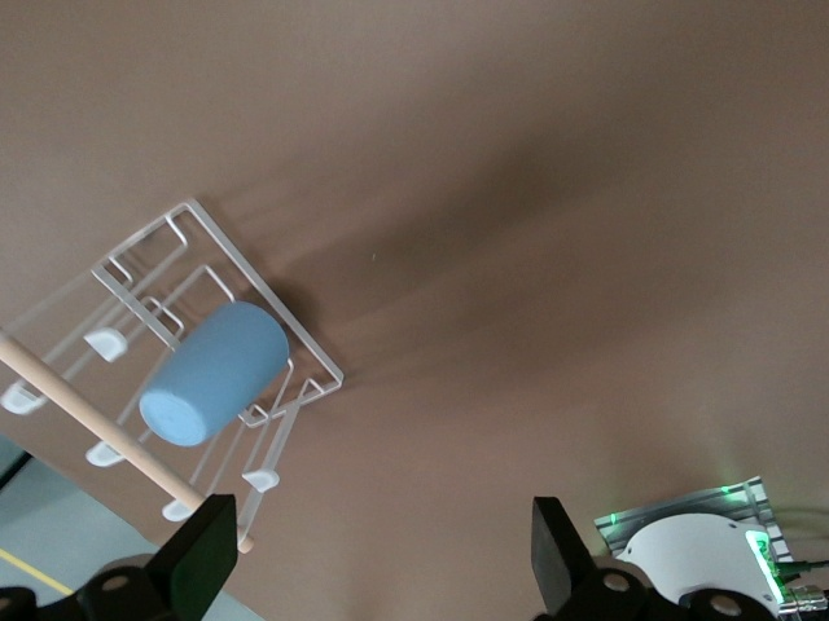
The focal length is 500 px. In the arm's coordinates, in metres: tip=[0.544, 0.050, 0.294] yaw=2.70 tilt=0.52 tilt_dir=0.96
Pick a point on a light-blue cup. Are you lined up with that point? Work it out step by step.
Light-blue cup: at (214, 375)
Where the gripper would land: (437, 191)
Error right in the image ≈ -0.160 m
Error up in the image ≈ -0.102 m
Image right, in the arm's axes = (cos(yaw), sin(yaw)) = (cos(2.70), sin(2.70)) = (-0.904, 0.427)
Image up, in the arm's axes = (-sin(yaw), cos(yaw)) = (-0.427, -0.904)
Move = error right × image right + error up × image up = -0.160 × (-0.904, 0.427) + (-0.102) × (-0.427, -0.904) = (0.188, 0.024) m
New position = tip + move = (0.544, 0.050) + (0.188, 0.024) = (0.732, 0.074) m
Length of the move = √(0.188² + 0.024²) = 0.190 m
Lined up (within 0.02 m)? 0.190 ≥ 0.02, so no
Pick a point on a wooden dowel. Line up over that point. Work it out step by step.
Wooden dowel: at (97, 421)
Where the gripper would land: (437, 191)
Error right in the image ≈ -0.224 m
Error up in the image ≈ -0.105 m
Image right, in the arm's axes = (cos(yaw), sin(yaw)) = (cos(2.70), sin(2.70)) = (-0.904, 0.427)
Image up, in the arm's axes = (-sin(yaw), cos(yaw)) = (-0.427, -0.904)
Move = error right × image right + error up × image up = -0.224 × (-0.904, 0.427) + (-0.105) × (-0.427, -0.904) = (0.247, -0.001) m
New position = tip + move = (0.544, 0.050) + (0.247, -0.001) = (0.791, 0.049) m
Length of the move = √(0.247² + (-0.001)²) = 0.247 m
Lined up before the move (within 0.02 m)? 0.247 ≥ 0.02, so no
